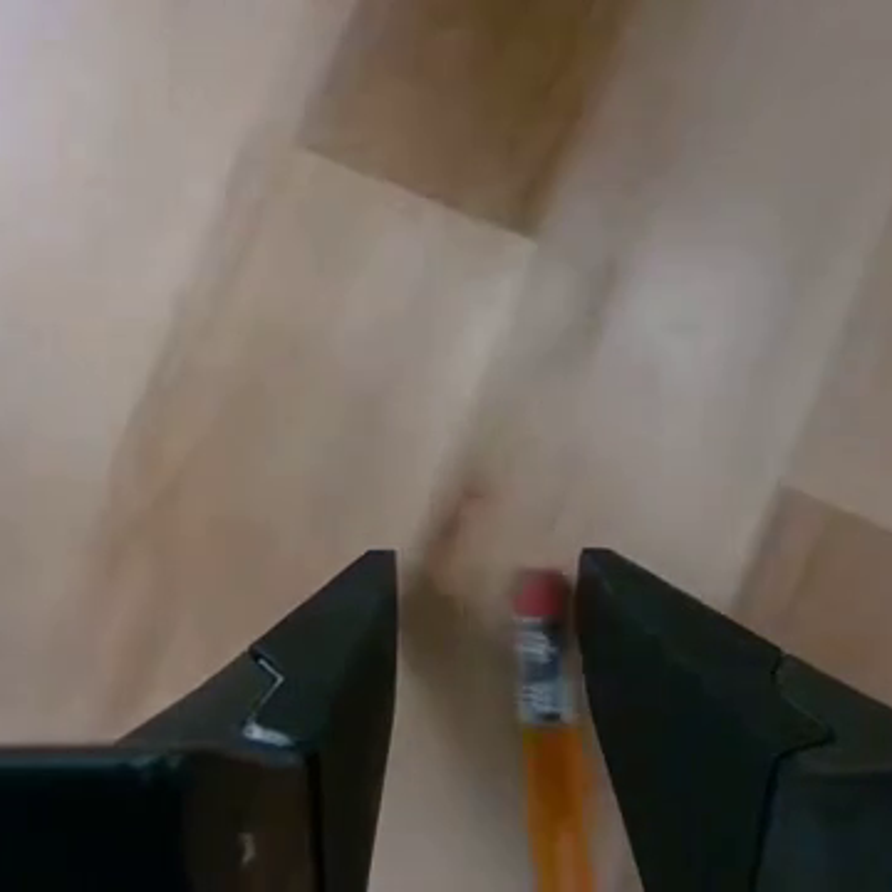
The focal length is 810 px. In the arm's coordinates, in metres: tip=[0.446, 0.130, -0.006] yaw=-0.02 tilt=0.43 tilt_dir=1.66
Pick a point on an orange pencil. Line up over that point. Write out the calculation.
Orange pencil: pixel (548, 704)
Going straight down, the gripper lands at: (503, 593)
Gap right in the picture ≈ 0.006 m
Gap up in the picture ≈ -0.015 m
Picture right, in the arm's axes = (cos(yaw), sin(yaw)) = (cos(-0.02), sin(-0.02)) = (1.000, -0.020)
Picture up, in the arm's axes = (-sin(yaw), cos(yaw)) = (0.020, 1.000)
Move = gap right * picture right + gap up * picture up = 0.006 * (1.000, -0.020) + (-0.015) * (0.020, 1.000) = (0.006, -0.015) m
Target = tip + move = (0.446, 0.130) + (0.006, -0.015) = (0.452, 0.115) m
Length of the move = sqrt(0.006^2 + (-0.015)^2) = 0.016 m
Lined up to begin with (within 0.02 m)? 0.016 < 0.02, so yes
